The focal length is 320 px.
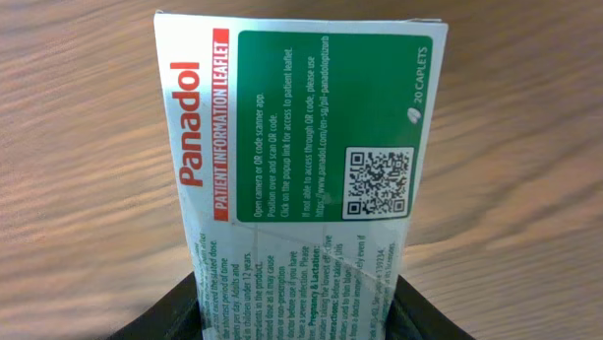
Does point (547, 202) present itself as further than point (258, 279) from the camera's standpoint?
Yes

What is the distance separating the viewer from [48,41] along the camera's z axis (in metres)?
0.18

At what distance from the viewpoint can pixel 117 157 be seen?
190 mm

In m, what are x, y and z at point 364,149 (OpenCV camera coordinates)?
(0.011, -0.004, 0.056)

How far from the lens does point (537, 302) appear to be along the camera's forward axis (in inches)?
7.74

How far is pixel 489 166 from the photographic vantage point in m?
0.19

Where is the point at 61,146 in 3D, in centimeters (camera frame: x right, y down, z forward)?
(-14.7, -1.4, 19.0)

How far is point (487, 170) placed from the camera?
0.19 metres

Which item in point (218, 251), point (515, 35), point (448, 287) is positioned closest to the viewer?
point (218, 251)

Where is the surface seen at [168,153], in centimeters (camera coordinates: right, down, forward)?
(-8.0, -1.0, 19.0)

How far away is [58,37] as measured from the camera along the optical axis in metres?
0.18

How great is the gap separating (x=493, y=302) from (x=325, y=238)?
0.19m

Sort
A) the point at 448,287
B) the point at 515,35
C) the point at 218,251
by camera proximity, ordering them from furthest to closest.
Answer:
the point at 448,287, the point at 515,35, the point at 218,251

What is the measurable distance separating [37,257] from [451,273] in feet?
0.86

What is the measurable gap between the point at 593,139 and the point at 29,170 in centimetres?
33.6

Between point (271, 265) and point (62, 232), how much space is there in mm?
201

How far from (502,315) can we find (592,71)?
150 millimetres

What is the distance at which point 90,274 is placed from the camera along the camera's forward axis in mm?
201

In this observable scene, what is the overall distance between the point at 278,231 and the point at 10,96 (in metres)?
0.22

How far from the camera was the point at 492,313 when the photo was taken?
0.651 feet

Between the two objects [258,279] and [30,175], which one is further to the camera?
[30,175]

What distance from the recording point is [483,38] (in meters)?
0.18

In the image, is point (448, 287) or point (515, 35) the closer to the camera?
point (515, 35)
